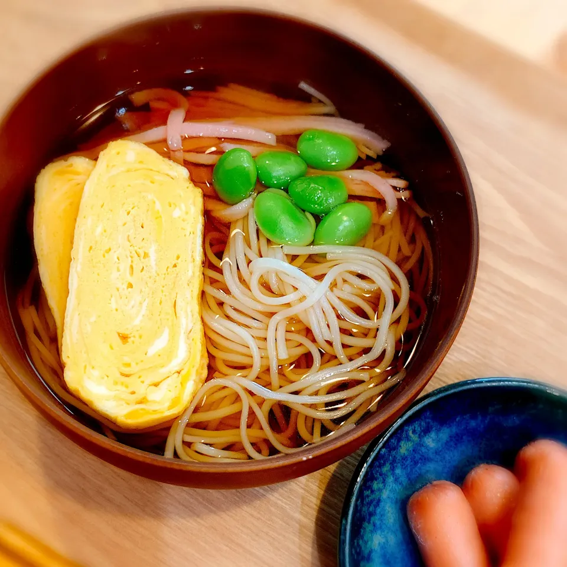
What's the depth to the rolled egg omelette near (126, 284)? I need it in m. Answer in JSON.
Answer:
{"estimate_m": 0.195}
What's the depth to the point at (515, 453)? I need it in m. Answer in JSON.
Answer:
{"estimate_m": 0.203}
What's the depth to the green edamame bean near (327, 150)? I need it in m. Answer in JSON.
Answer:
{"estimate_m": 0.212}
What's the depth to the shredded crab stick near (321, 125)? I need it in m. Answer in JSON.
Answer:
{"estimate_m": 0.221}
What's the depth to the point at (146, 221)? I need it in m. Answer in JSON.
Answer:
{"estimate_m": 0.200}
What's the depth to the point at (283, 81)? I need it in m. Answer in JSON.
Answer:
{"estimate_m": 0.226}
